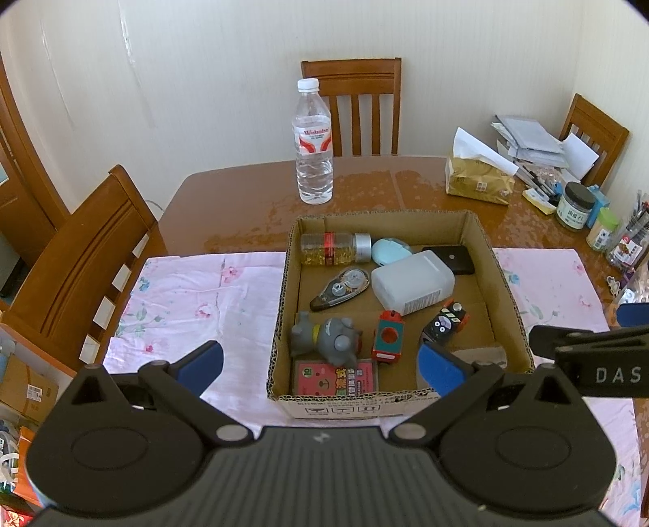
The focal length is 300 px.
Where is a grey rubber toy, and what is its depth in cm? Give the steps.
Position in the image: (334, 339)
Edges: (291, 334), (359, 344)
Size in pixels = √((359 - 291)² + (344 - 334)²) = 69 px
Real size ≈ 7.1 cm
Distance = focal length × real size / size in pixels = 300 × 7.1 / 69 = 30.9 cm
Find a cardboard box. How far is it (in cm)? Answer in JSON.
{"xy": [483, 293], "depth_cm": 35.3}
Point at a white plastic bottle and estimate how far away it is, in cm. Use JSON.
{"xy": [312, 121], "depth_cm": 42.4}
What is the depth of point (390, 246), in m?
0.405
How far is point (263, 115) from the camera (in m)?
1.167
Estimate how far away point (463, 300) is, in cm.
36.0
